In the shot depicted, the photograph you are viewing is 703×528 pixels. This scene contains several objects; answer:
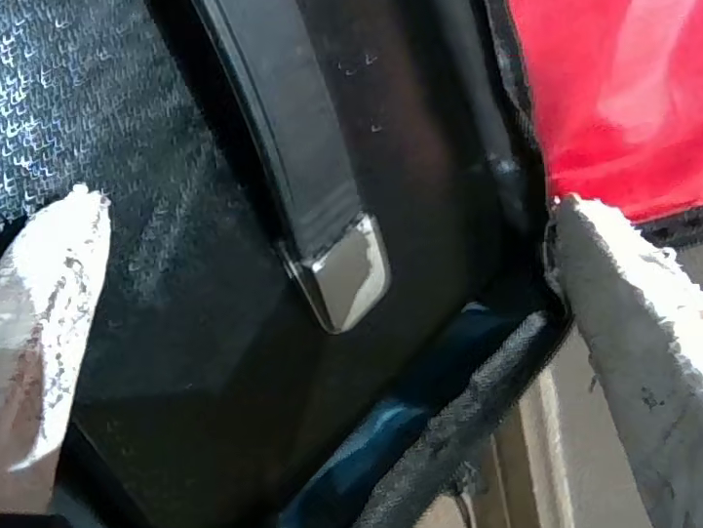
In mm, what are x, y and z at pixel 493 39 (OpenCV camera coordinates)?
(45, -72, 207)

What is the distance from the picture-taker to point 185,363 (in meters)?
0.154

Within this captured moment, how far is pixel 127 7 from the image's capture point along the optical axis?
0.125m

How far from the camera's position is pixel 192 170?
0.476 feet

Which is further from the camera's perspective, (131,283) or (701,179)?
(701,179)

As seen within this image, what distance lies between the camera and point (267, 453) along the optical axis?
0.175 m

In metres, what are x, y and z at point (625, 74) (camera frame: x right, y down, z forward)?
(0.092, -0.065, 0.224)

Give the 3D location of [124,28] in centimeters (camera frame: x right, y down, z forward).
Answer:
(-4.7, -4.9, 12.5)

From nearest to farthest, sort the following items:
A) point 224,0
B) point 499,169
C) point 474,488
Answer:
point 224,0 < point 499,169 < point 474,488

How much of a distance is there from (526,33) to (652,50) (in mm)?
44

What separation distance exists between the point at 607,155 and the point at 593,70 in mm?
30

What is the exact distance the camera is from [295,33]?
0.150m

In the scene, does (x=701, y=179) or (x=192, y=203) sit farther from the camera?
(x=701, y=179)

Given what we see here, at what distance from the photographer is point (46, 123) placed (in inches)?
4.56

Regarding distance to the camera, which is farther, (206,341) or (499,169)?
(499,169)

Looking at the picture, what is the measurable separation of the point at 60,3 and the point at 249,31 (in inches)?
1.58

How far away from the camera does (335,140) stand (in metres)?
0.173

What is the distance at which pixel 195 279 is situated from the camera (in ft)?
0.512

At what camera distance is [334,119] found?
170 millimetres

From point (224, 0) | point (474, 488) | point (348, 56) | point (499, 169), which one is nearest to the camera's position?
point (224, 0)

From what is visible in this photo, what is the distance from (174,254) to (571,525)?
0.394 meters

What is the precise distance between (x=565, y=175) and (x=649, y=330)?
0.143 meters
